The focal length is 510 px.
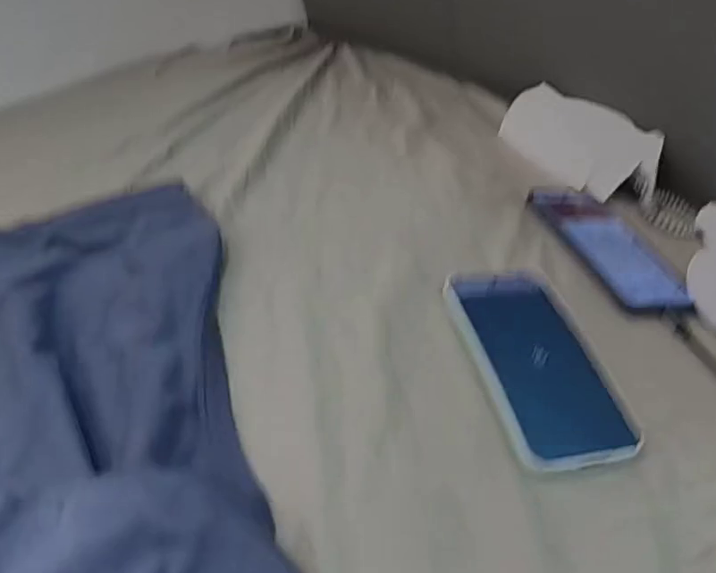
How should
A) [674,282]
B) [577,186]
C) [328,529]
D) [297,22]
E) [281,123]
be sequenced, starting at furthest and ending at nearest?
[297,22] > [281,123] > [577,186] > [674,282] > [328,529]

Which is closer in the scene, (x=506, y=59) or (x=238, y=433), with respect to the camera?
(x=238, y=433)

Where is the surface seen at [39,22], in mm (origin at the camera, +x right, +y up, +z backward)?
(-744, 754, -1063)

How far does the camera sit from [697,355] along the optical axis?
30.3cm

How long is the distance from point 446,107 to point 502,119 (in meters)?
0.10

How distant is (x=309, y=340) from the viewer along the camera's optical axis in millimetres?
302

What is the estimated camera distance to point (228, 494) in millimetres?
206

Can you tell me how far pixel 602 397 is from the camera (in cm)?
26.5

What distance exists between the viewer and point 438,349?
296 mm

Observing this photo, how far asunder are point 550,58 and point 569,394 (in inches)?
18.48

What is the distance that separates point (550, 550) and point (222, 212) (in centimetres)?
36.6

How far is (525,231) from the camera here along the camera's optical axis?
0.41 m

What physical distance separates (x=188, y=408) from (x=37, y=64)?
131.7 cm

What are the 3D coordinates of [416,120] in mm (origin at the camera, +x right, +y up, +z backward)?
(77, 209, -625)

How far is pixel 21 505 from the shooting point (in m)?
0.20

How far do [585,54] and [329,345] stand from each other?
0.46 m

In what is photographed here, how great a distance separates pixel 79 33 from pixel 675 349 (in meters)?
1.42

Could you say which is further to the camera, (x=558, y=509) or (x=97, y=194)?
(x=97, y=194)

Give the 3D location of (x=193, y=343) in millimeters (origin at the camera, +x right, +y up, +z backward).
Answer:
(-98, -32, -293)

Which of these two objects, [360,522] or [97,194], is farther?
[97,194]

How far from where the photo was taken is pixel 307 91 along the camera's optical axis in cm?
75.0

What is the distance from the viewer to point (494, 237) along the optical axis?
0.40 meters

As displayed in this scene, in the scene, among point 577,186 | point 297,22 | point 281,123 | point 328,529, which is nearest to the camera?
point 328,529
